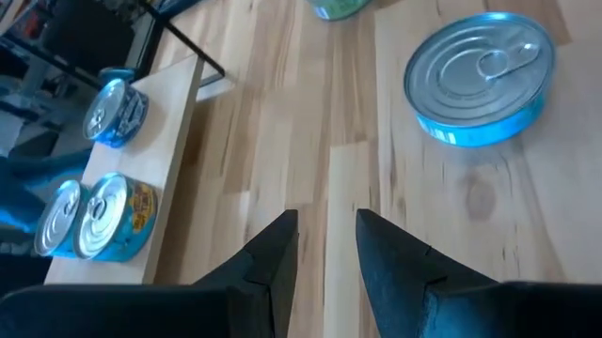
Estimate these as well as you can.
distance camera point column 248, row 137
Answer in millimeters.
334

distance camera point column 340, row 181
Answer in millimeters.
253

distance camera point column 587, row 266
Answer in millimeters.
157

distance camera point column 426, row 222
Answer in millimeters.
206

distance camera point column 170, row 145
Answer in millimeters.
328

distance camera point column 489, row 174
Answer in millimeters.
196

